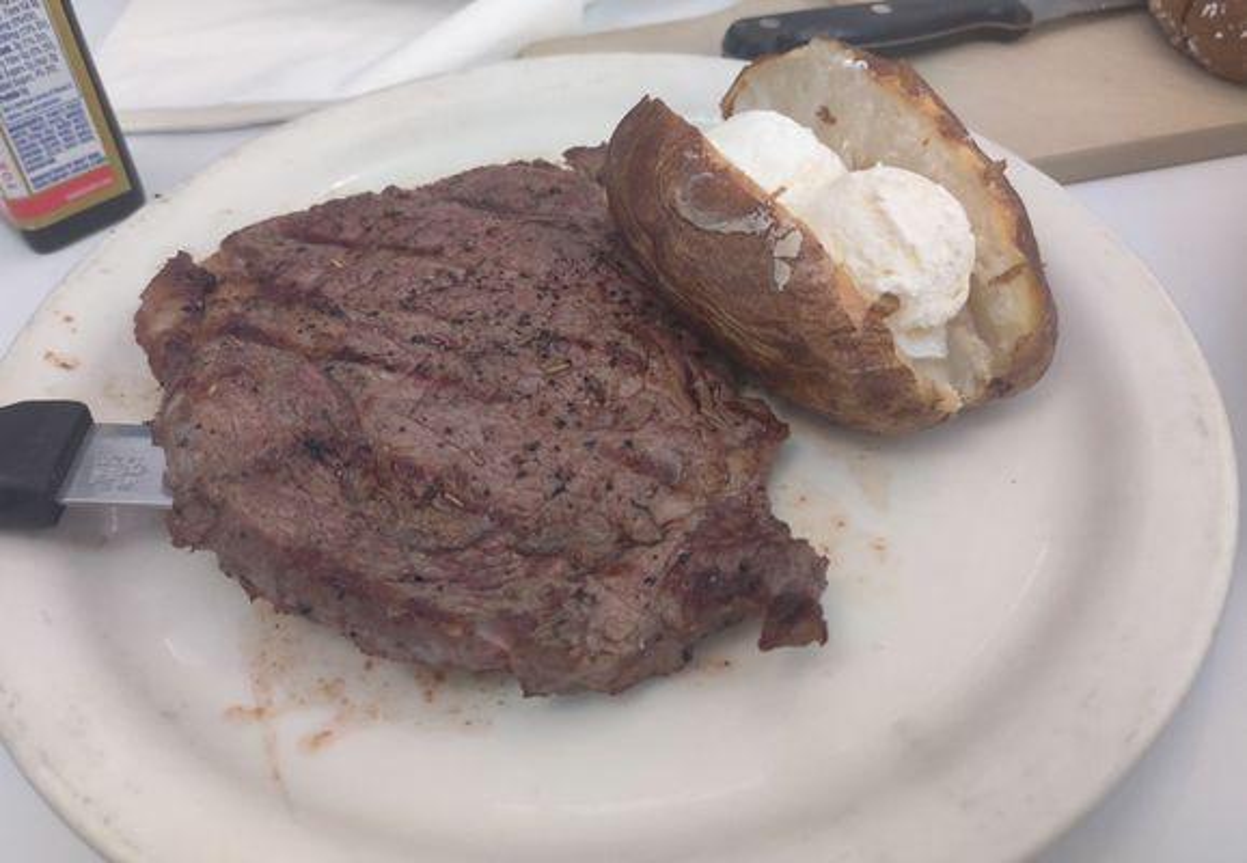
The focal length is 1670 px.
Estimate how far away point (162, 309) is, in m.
0.417
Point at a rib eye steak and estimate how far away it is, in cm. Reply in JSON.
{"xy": [467, 434], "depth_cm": 37.9}
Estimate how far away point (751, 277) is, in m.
0.387
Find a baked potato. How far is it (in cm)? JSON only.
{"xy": [801, 275], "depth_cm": 38.1}
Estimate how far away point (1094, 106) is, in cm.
53.0
